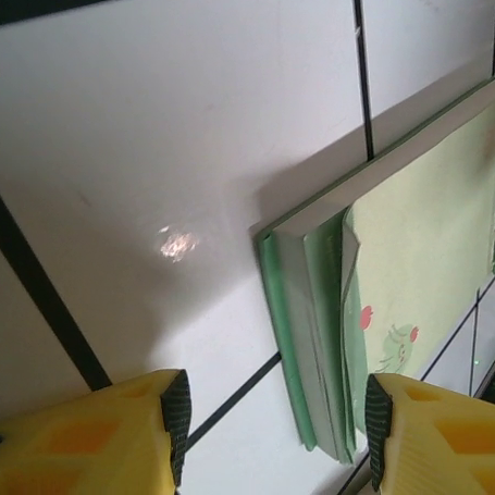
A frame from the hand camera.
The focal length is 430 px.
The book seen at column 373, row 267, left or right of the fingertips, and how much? Right 3 centimeters.
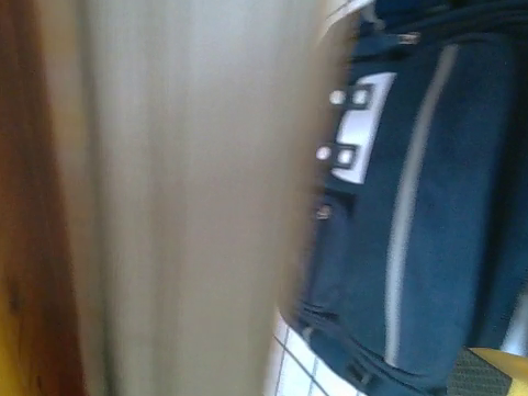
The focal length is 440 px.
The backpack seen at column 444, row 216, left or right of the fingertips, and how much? Right 13 centimeters.
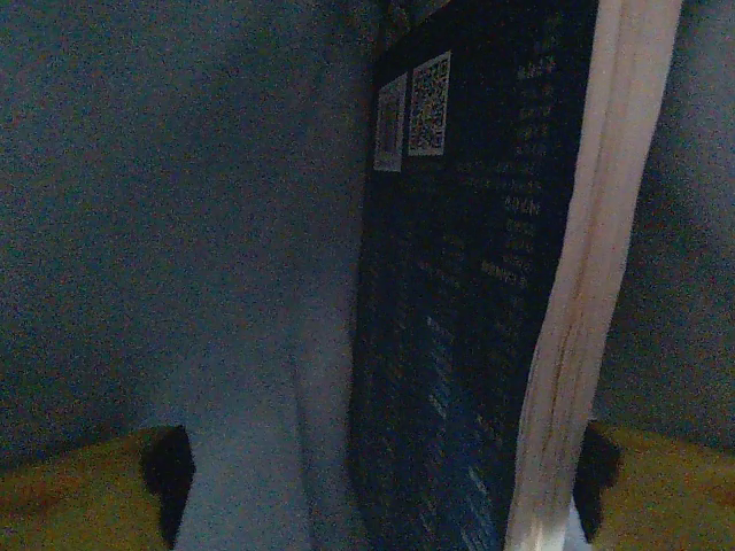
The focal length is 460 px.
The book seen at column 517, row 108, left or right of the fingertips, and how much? Right 3 centimeters.
